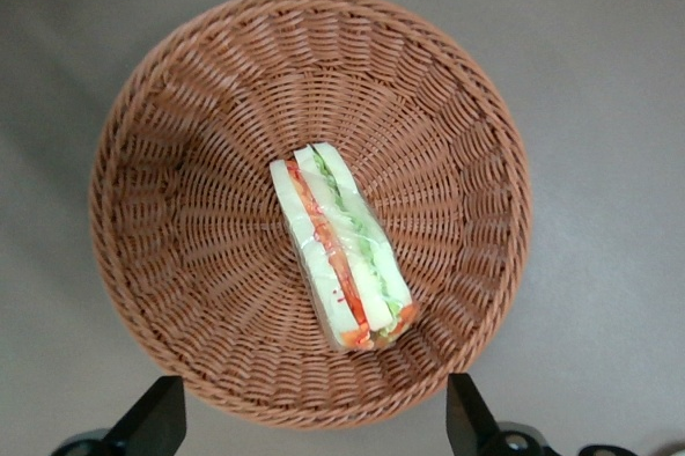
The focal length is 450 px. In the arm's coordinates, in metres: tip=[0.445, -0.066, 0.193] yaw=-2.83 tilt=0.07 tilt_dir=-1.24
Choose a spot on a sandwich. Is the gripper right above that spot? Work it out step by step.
Sandwich: pixel (363, 306)
Spot straight below the gripper: (348, 325)
Gap right in the image: about 0.008 m
Gap up in the image: about 0.008 m
Image right, in the arm's axes = (cos(yaw), sin(yaw)) = (cos(-2.83), sin(-2.83)) = (-0.952, -0.307)
Image up, in the arm's axes = (-sin(yaw), cos(yaw)) = (0.307, -0.952)
Move = gap right * image right + gap up * image up = 0.008 * (-0.952, -0.307) + 0.008 * (0.307, -0.952) = (-0.005, -0.010) m
Goal = tip + move = (0.445, -0.066) + (-0.005, -0.010) = (0.440, -0.076) m
Length of the move = sqrt((-0.005)^2 + (-0.010)^2) = 0.011 m
Lined up (within 0.02 m)? 0.011 < 0.02, so yes
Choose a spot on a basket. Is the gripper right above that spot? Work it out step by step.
Basket: pixel (275, 72)
Spot straight below the gripper: (348, 325)
Gap right in the image: about -0.056 m
Gap up in the image: about 0.152 m
Image right, in the arm's axes = (cos(yaw), sin(yaw)) = (cos(-2.83), sin(-2.83)) = (-0.952, -0.307)
Image up, in the arm's axes = (-sin(yaw), cos(yaw)) = (0.307, -0.952)
Move = gap right * image right + gap up * image up = -0.056 * (-0.952, -0.307) + 0.152 * (0.307, -0.952) = (0.100, -0.128) m
Goal = tip + move = (0.445, -0.066) + (0.100, -0.128) = (0.545, -0.194) m
Length of the move = sqrt(0.100^2 + (-0.128)^2) = 0.162 m
Lined up (within 0.02 m)? 0.162 >= 0.02, so no
